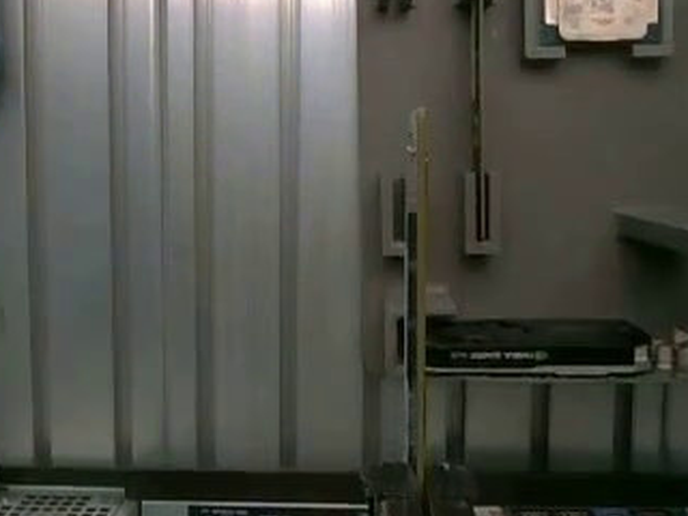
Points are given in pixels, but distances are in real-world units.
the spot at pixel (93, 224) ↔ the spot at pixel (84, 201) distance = 0.01 metres
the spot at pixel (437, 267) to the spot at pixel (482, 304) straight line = 0.03 metres
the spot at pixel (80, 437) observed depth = 0.41 metres
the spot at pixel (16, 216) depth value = 0.40 metres
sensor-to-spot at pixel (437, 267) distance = 0.39 metres
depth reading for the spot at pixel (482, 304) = 0.39 metres
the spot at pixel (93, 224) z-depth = 0.40 metres
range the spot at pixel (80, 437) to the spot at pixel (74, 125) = 0.15 metres
